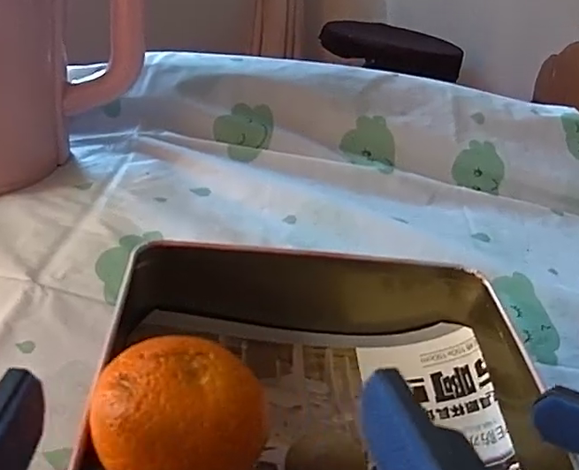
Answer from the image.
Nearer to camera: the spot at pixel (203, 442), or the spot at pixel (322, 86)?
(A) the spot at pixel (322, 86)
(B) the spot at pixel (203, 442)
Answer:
B
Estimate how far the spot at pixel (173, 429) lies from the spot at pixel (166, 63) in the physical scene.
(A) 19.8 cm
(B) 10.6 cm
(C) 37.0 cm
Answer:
C
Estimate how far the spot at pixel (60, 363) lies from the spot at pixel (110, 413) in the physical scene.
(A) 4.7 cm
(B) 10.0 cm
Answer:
B
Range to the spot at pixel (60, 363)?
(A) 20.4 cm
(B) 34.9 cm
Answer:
A
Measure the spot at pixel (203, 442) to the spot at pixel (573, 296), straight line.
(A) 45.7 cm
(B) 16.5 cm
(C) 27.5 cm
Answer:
C
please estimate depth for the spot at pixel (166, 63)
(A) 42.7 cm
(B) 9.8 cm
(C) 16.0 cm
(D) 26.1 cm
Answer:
A
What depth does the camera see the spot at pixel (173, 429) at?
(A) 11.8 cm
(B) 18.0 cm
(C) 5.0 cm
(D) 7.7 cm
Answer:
A
